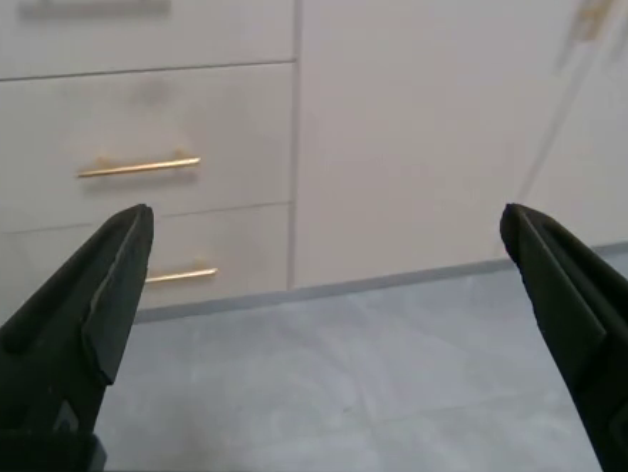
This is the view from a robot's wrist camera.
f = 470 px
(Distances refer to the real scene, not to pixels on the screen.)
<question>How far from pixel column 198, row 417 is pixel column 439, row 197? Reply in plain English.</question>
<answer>It's about 608 millimeters.</answer>
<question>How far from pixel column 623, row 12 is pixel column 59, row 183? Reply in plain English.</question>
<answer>It's about 845 millimeters.</answer>
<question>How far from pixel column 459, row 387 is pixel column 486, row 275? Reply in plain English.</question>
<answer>It's about 269 millimeters.</answer>
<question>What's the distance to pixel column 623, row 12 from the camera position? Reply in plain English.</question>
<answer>That's 678 millimeters.</answer>
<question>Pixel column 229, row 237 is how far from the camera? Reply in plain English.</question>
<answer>Roughly 826 millimeters.</answer>
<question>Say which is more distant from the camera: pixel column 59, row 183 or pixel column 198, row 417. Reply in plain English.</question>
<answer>Pixel column 198, row 417 is further.</answer>
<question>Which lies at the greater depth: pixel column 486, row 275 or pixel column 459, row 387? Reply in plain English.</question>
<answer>Pixel column 486, row 275.</answer>
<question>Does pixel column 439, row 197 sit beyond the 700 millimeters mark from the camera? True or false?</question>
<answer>true</answer>
